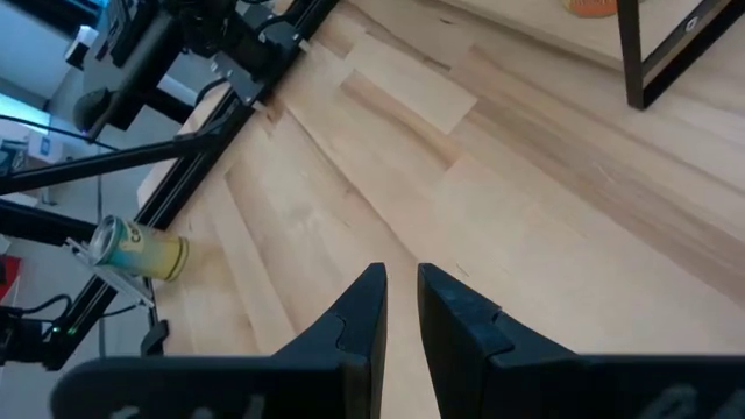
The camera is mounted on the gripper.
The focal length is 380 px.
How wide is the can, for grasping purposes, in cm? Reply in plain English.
Something like 6.3 cm.

